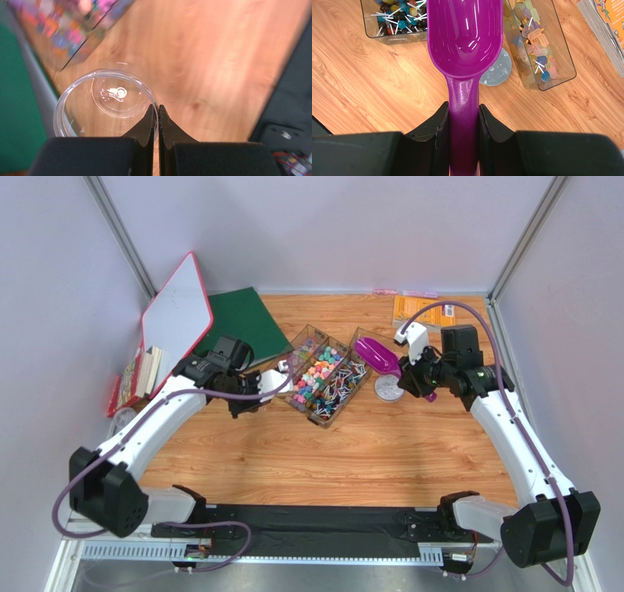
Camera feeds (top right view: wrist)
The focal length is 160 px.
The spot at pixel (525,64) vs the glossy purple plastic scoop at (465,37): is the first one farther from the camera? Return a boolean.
True
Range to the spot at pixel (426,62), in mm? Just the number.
327
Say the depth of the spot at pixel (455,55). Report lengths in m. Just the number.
0.122
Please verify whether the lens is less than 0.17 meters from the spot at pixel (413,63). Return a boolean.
False
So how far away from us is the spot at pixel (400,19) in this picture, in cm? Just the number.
29.9
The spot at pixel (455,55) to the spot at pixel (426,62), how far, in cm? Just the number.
22.0
